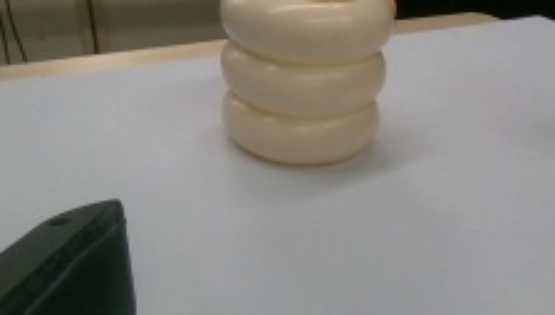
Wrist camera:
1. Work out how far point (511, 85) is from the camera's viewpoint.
I'd estimate 18.5 in.
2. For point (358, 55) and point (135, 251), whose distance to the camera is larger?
Point (358, 55) is further away.
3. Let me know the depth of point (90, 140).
Roughly 13.9 in from the viewpoint.
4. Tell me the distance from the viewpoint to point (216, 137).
Point (216, 137) sits about 14.2 in away.
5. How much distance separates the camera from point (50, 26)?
About 57.0 in.
